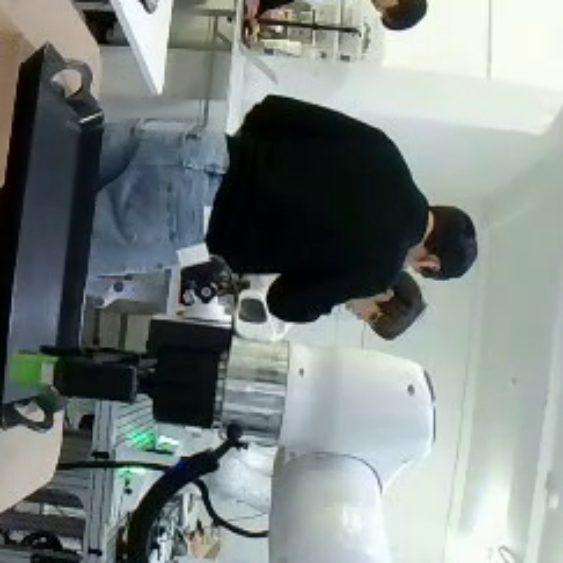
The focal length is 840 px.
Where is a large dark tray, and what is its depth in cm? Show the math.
Pixel: (24, 260)
Opposite edges: (22, 422), (62, 61)
Span in the image = √((62 − 22)² + (422 − 61)²) = 363 px
Actual span ≈ 40.7 cm
Distance from the camera = focal length × actual span / span in the image = 840 × 40.7 / 363 = 94.2 cm
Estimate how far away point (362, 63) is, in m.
4.776
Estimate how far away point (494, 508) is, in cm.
494.0
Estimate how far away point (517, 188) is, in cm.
489.6
